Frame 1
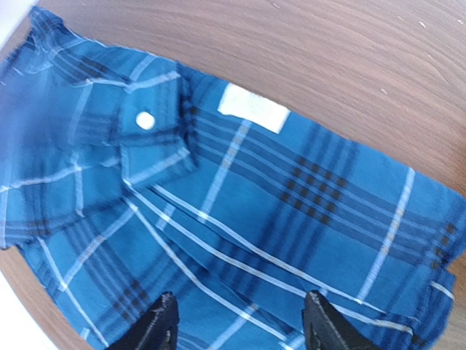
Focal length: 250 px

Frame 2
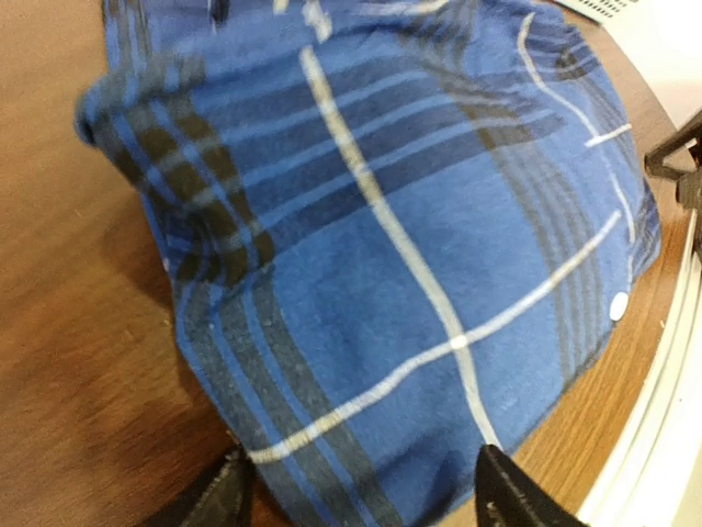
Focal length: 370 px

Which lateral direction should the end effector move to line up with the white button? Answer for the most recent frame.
Right

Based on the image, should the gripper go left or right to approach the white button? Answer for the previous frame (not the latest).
Left

